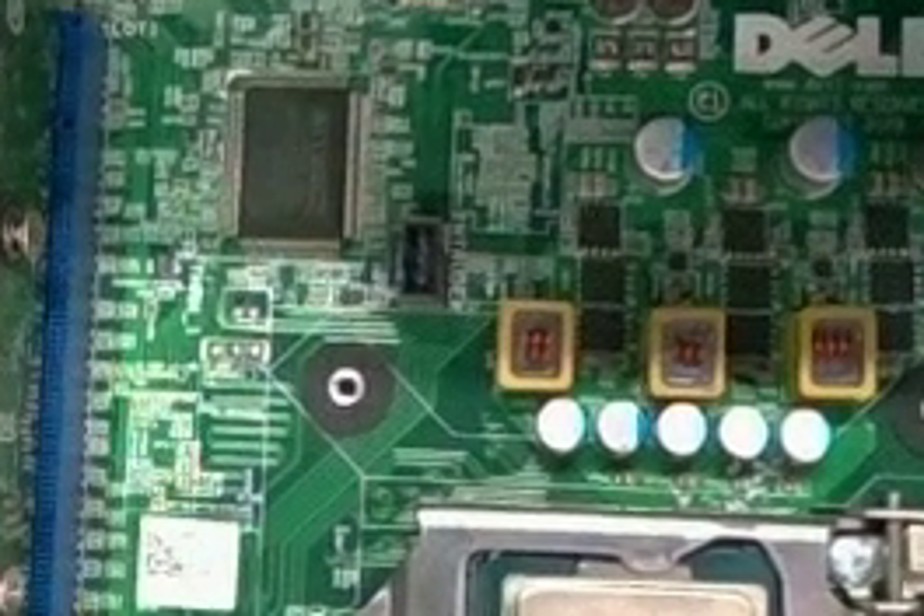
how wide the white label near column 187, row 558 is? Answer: Around 0.013 m across.
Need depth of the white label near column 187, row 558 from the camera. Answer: The camera is 0.180 m from the white label near column 187, row 558.
